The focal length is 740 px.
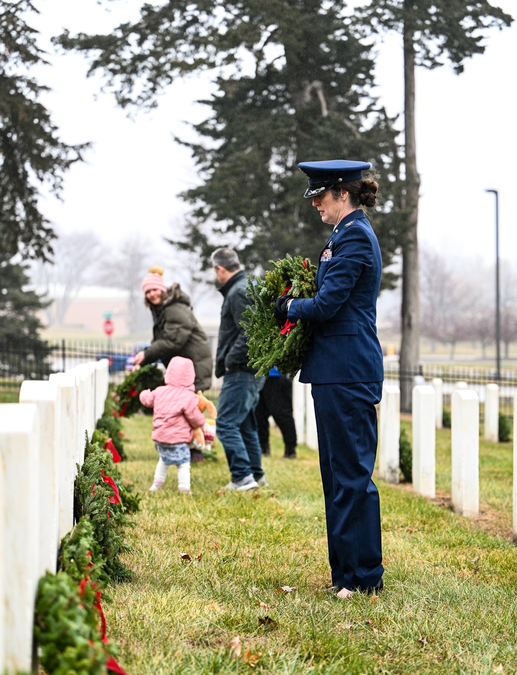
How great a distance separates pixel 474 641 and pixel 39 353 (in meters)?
20.6

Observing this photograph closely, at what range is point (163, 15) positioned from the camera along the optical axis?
777 inches

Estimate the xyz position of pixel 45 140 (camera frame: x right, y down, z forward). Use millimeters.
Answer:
(-5254, -4858, 18266)

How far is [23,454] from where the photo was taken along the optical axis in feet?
6.67

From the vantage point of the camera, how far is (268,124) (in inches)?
770

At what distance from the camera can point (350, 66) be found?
20797mm

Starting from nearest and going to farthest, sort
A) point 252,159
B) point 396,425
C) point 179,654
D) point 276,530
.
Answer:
point 179,654, point 276,530, point 396,425, point 252,159

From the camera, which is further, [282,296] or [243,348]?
[243,348]

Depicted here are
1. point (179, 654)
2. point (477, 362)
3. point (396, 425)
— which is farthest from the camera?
point (477, 362)

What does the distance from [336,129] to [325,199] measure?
634 inches

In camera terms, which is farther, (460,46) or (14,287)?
(14,287)

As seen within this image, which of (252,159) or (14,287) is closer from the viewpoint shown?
(252,159)

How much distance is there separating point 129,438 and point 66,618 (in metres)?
9.61

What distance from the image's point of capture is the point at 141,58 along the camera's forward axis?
20.1 m

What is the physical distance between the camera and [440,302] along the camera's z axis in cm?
7350

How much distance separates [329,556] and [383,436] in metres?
4.54

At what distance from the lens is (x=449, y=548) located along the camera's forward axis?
497cm

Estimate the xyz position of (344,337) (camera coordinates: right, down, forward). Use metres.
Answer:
(0.43, 0.00, 3.71)

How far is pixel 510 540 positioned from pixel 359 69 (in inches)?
703

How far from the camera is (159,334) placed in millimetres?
7508

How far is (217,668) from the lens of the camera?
2.69 metres

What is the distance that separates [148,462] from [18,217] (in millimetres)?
12457

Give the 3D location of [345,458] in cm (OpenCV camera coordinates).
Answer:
(43, 60, 369)
